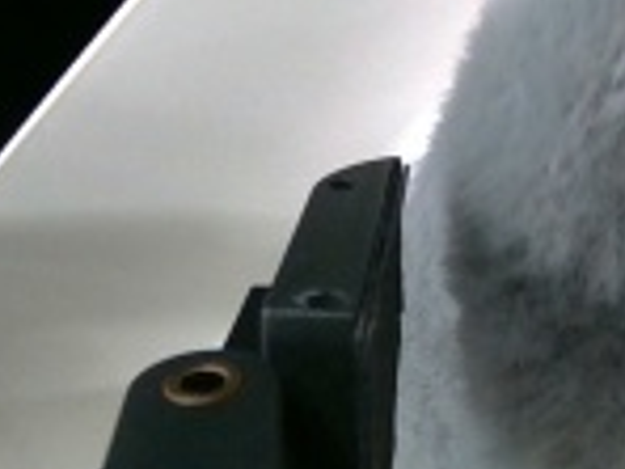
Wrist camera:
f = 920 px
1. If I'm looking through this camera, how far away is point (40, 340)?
Close to 274 millimetres.
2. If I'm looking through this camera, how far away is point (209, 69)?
Close to 237 millimetres.
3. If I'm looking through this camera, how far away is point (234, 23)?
Close to 231 millimetres.
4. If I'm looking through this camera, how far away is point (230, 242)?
Close to 275 millimetres.
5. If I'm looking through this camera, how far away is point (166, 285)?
Close to 276 millimetres.
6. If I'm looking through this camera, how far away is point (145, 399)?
Close to 71 millimetres.
